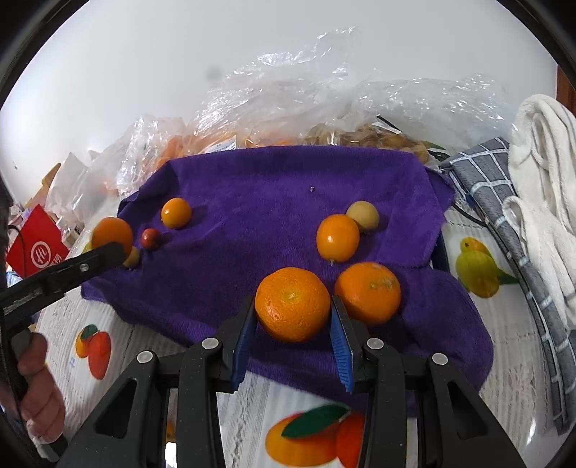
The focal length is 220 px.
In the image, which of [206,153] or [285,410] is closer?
[285,410]

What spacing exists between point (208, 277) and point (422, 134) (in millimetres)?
307

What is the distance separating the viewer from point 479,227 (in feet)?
0.548

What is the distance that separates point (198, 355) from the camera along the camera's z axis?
6.7cm

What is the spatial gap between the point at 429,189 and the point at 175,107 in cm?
43.2

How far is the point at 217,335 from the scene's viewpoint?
0.268 feet

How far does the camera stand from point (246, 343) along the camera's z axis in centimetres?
8.6

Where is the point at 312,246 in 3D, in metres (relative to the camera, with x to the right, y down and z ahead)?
(0.017, 0.001, 0.177)

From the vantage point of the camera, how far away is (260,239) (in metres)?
0.191

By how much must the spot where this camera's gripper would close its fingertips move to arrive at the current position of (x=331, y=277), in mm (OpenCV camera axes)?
(27, -14, 27)

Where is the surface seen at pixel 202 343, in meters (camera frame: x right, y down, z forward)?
(-0.034, 0.038, 0.074)

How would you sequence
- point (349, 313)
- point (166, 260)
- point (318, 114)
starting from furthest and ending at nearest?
1. point (318, 114)
2. point (166, 260)
3. point (349, 313)

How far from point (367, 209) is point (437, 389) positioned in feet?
0.450

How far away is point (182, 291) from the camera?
0.168 metres

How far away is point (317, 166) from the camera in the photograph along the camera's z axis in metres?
0.228

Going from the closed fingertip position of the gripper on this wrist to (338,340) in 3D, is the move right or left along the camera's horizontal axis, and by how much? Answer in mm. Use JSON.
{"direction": "right", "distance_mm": 19}

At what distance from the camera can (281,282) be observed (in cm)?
10.8

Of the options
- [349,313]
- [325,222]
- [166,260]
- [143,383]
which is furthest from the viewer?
[166,260]

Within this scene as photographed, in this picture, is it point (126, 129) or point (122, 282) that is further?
point (126, 129)

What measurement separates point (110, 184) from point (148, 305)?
335mm

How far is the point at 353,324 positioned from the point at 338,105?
237mm

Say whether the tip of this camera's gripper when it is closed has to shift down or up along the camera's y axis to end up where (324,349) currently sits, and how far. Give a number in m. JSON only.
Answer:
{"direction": "down", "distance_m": 0.027}

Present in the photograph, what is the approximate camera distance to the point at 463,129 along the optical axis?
7.23 inches

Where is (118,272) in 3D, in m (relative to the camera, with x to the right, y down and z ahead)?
(-0.187, 0.030, 0.185)

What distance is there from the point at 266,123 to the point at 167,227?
0.572 feet

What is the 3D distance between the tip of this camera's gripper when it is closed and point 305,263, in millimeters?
45

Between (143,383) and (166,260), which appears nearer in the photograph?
(143,383)
